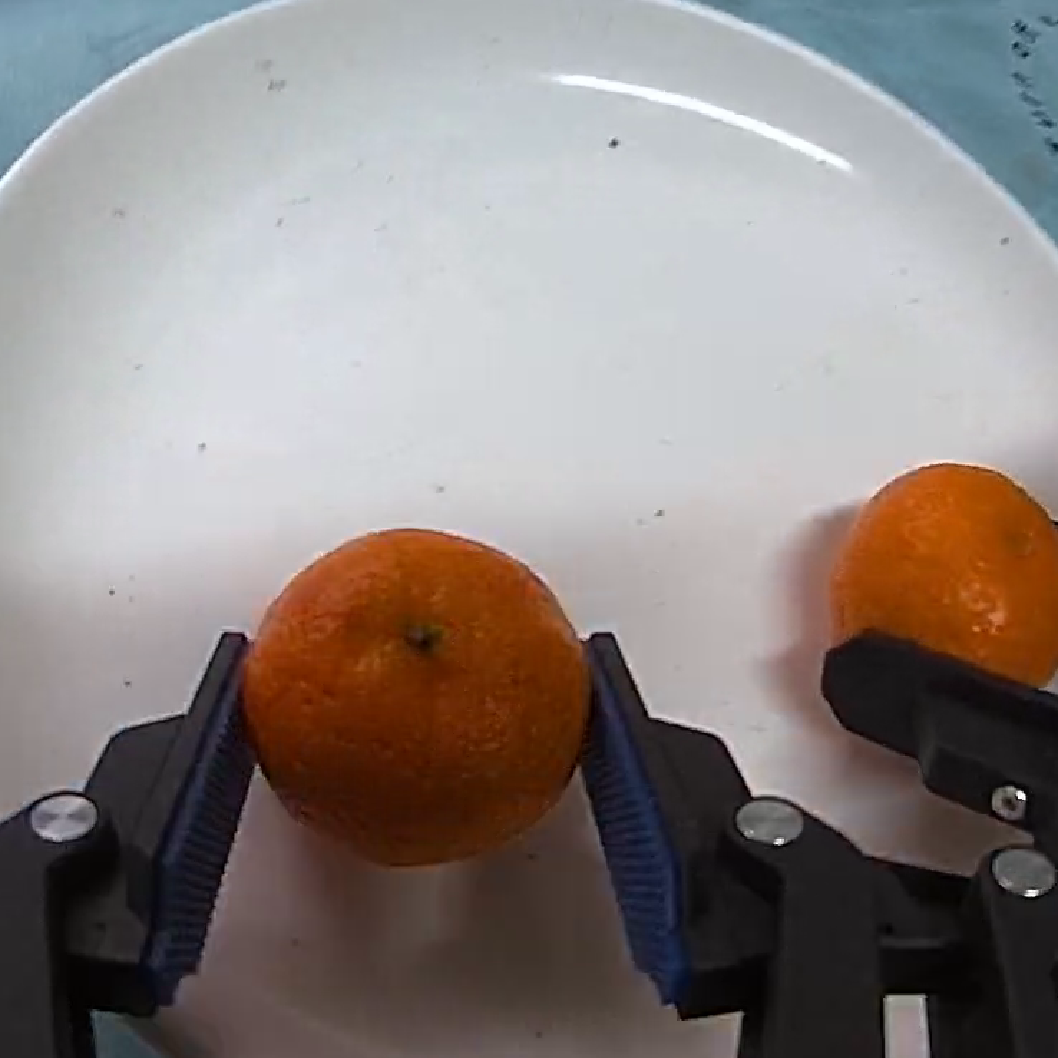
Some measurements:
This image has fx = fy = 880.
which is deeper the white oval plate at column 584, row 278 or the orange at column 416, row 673 the white oval plate
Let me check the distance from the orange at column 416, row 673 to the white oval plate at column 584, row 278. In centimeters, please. about 11.7 cm
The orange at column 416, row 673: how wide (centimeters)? about 4.3 cm
